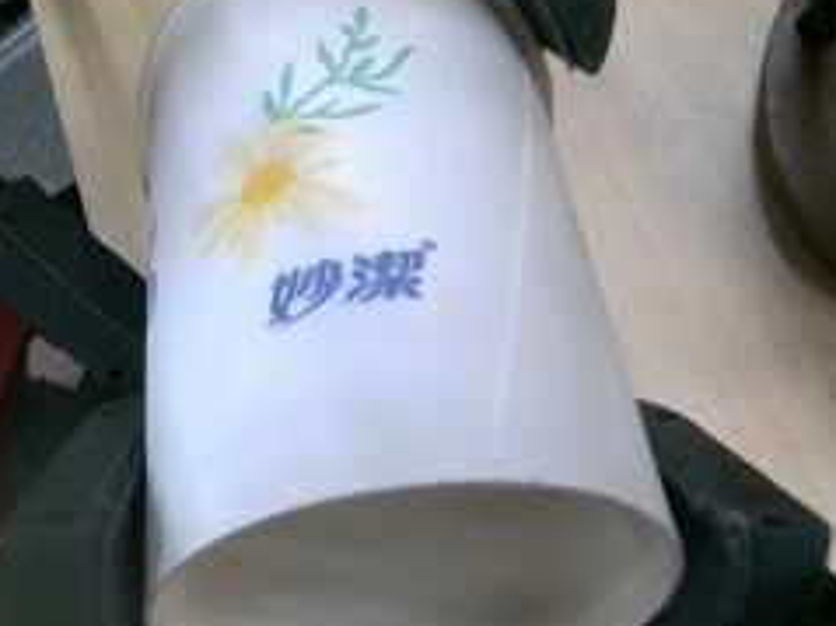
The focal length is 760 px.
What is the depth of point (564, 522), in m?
0.064
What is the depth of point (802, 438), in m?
0.144
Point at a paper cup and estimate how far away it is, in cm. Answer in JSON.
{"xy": [411, 543], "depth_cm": 6.5}
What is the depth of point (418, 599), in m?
0.074
